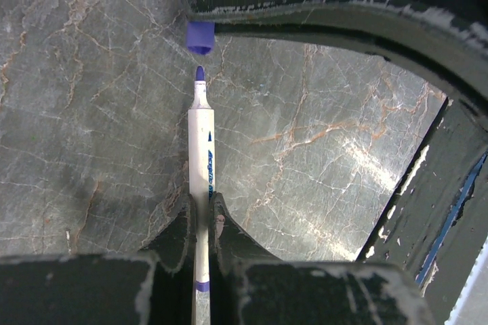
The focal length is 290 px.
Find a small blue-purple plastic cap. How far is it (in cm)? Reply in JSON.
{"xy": [200, 35], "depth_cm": 13.2}
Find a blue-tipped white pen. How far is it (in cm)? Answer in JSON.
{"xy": [200, 114], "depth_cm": 13.7}
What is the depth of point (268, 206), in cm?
17.6
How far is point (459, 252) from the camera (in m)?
0.243
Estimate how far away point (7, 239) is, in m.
0.128
